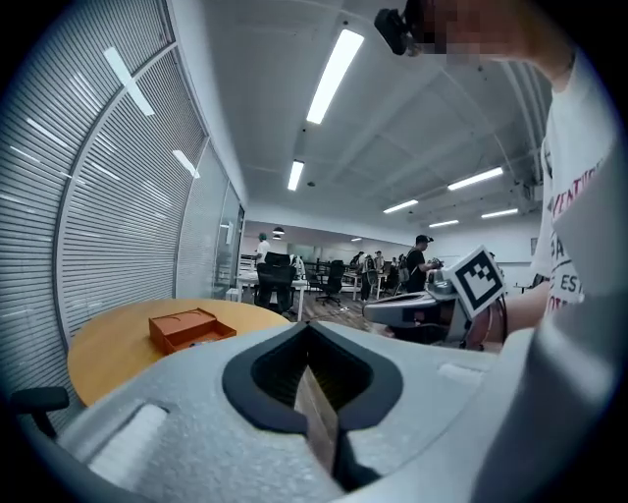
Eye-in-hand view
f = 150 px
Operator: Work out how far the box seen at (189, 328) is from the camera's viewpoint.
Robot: 1.3 ft
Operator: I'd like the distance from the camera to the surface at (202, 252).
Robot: 5.7 ft
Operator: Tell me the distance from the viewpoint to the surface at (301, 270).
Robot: 8.5 ft
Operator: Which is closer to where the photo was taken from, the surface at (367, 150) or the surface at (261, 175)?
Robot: the surface at (367, 150)
